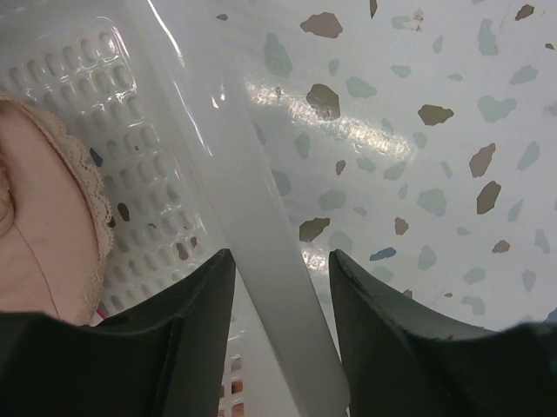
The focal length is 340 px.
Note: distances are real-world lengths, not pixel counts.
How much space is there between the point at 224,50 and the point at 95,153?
0.285 feet

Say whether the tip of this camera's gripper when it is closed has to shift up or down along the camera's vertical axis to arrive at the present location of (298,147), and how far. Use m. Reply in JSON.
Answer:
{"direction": "up", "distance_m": 0.054}

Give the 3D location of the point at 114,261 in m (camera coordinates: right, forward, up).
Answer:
(-0.099, 0.197, -0.028)

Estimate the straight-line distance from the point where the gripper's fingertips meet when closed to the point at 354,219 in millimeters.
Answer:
66

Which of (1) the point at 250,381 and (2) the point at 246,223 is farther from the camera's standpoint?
(1) the point at 250,381

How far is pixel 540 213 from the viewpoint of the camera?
20.5cm

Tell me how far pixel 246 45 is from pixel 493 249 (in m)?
0.187

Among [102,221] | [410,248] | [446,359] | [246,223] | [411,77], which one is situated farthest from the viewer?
[410,248]

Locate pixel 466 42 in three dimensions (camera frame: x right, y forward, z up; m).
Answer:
(0.095, 0.178, 0.091)

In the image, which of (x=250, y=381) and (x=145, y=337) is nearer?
(x=145, y=337)

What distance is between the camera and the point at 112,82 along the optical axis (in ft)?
0.567

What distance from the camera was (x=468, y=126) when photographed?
18.9 centimetres

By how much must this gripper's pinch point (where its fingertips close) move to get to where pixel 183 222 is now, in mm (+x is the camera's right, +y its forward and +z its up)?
(-56, 44, 13)

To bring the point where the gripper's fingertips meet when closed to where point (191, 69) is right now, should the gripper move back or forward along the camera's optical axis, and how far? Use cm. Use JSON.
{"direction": "back", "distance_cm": 1.8}

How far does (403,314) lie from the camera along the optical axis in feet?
0.252

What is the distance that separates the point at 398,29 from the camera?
0.175 meters

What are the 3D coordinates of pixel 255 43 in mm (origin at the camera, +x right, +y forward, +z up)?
(-15, 173, 86)

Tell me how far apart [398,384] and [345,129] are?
0.146m

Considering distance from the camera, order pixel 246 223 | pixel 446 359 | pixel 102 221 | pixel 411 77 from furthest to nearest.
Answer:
1. pixel 411 77
2. pixel 102 221
3. pixel 246 223
4. pixel 446 359

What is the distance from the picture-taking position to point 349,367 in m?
0.107

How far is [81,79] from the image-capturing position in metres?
0.172

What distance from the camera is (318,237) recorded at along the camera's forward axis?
20.1 cm

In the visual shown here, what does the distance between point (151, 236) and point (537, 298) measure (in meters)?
0.245

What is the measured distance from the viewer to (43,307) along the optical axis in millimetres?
168

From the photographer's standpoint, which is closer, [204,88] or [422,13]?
[204,88]

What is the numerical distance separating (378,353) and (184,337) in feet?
0.139

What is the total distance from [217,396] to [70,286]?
0.104 metres
